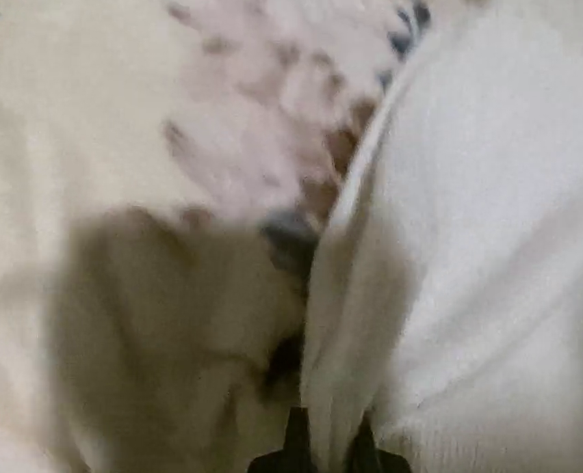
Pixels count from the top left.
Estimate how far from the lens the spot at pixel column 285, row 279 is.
0.161 meters.
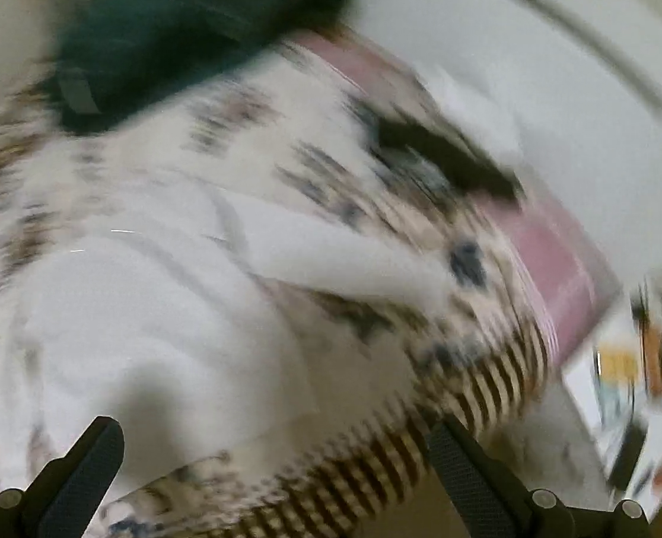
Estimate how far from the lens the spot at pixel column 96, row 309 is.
0.545 meters.
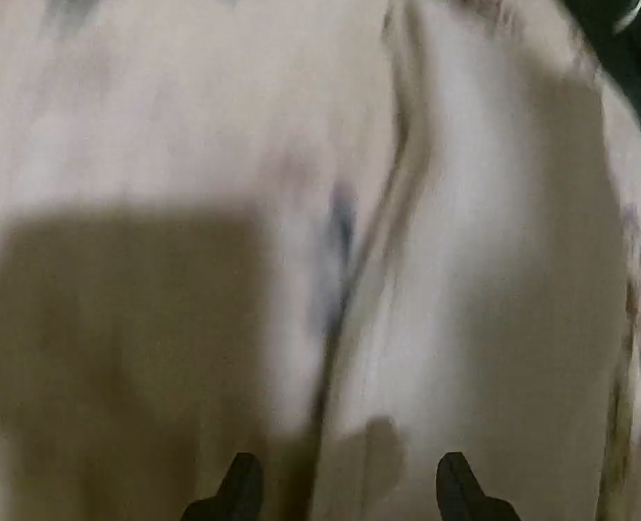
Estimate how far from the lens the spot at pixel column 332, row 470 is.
0.143 meters.
